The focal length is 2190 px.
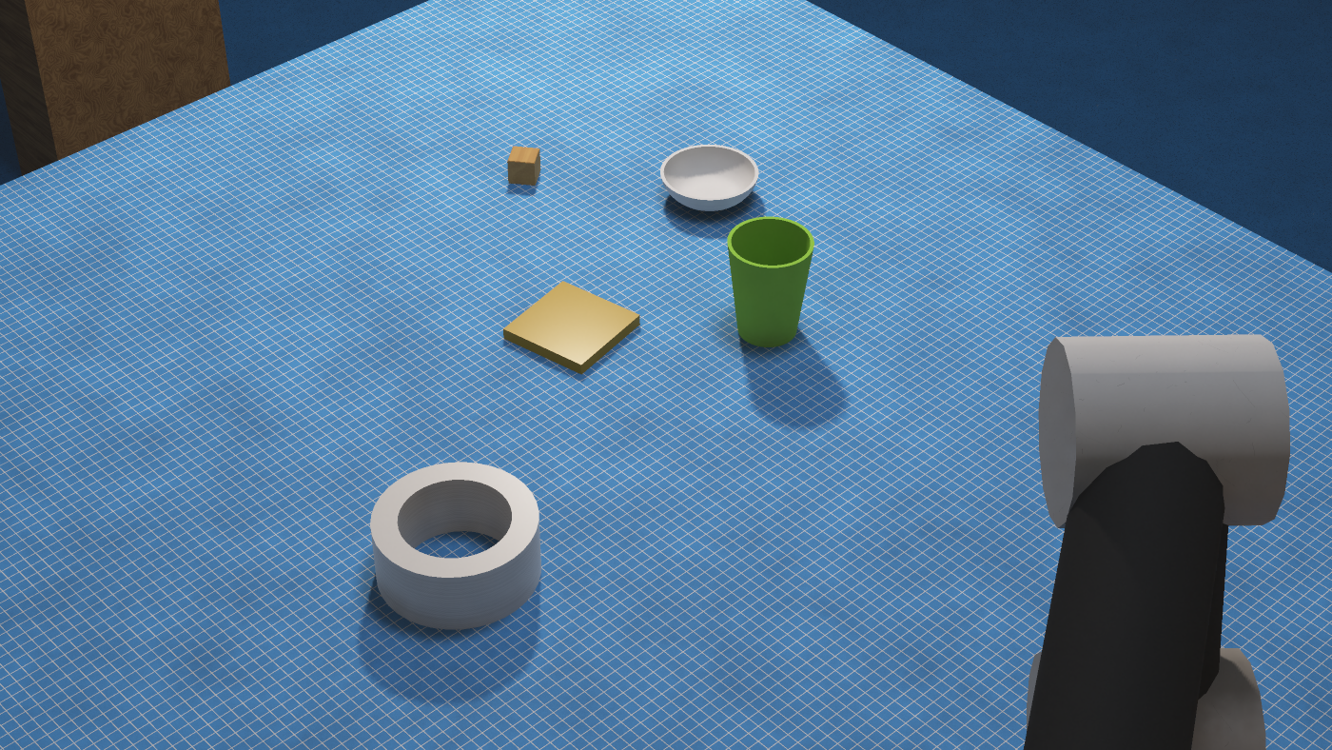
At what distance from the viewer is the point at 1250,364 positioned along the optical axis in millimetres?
1095

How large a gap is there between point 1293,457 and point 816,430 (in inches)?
13.48

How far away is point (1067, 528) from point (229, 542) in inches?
25.46

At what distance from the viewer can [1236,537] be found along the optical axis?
1.508 m

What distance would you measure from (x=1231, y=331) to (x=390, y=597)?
2.251 feet

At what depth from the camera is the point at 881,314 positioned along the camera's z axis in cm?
170.0

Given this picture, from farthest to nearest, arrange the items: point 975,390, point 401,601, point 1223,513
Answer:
point 975,390, point 401,601, point 1223,513

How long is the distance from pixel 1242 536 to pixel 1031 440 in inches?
6.53

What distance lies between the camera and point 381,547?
1.429 meters

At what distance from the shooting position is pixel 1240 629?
1.440 m

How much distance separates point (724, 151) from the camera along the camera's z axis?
1.834 m

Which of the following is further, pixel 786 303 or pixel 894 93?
pixel 894 93

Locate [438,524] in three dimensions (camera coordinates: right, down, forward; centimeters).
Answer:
(-15.6, 10.3, 150.2)

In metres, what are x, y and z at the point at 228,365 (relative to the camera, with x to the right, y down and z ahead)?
(-0.330, -0.008, 1.650)

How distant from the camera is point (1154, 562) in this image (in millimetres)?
1042

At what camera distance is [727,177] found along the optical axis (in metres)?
1.834

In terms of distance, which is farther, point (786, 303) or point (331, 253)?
point (331, 253)
